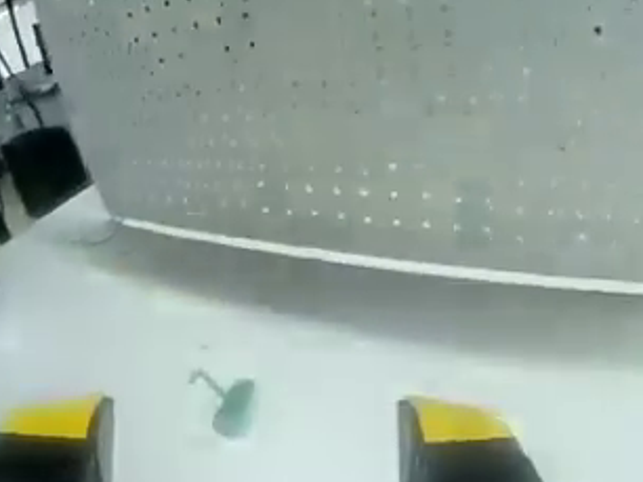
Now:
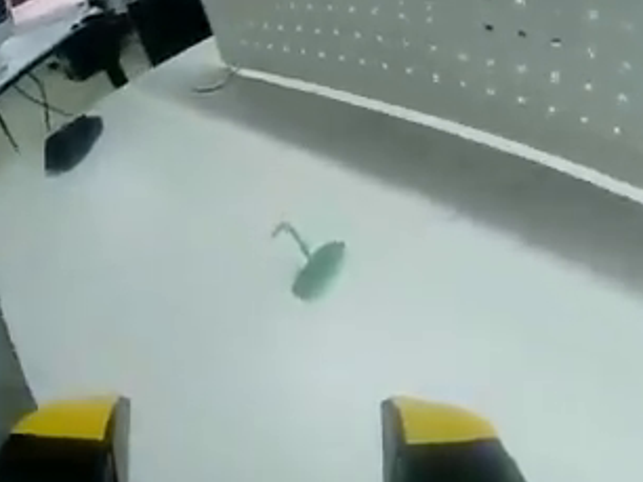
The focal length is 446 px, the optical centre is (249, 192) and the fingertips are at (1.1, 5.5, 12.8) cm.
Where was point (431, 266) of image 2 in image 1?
[338, 387]
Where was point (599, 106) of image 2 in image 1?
[471, 214]
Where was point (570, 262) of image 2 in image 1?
[467, 354]
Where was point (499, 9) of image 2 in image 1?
[370, 143]
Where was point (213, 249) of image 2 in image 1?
[130, 401]
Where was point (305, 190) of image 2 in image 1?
[207, 335]
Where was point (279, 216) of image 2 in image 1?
[191, 364]
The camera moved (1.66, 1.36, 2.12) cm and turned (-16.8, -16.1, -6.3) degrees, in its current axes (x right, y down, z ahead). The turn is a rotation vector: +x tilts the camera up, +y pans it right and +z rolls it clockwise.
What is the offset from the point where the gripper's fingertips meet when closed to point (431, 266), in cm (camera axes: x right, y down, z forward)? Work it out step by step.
Same point in image 1: (338, 387)
Lens distortion: too large to triangulate
Depth by eye ≈ 25.6 cm
Right of the camera ≈ 11.2 cm
Down from the camera ≈ 4.5 cm
From the fingertips = (right, down, depth) - fingertips = (11.2, 4.5, 25.6) - (1.1, 5.5, 12.8) = (10.1, -1.0, 12.8) cm
Between the fingers? no
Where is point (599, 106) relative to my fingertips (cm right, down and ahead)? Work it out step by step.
Same point in image 1: (471, 214)
Lens distortion: too large to triangulate
Depth by eye ≈ 22.3 cm
Right of the camera ≈ 23.1 cm
Down from the camera ≈ -5.7 cm
From the fingertips = (right, down, depth) - fingertips = (23.1, -5.7, 22.3) - (1.1, 5.5, 12.8) = (22.0, -11.2, 9.5) cm
Between the fingers? no
